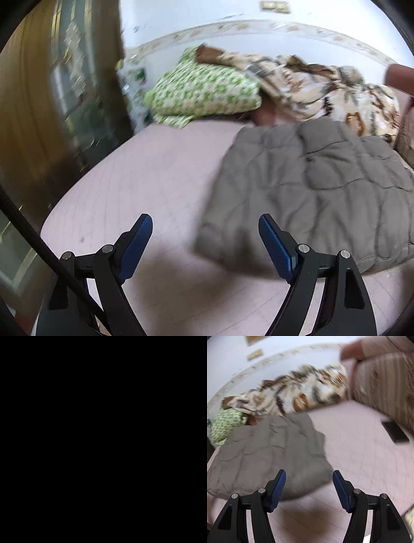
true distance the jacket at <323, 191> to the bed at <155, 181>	0.34 meters
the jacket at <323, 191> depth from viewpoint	0.16 meters
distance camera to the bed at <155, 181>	0.37 meters
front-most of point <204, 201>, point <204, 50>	point <204, 201>
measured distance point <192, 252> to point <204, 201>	0.11 meters
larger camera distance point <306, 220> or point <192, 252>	point <192, 252>
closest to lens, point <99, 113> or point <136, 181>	point <136, 181>
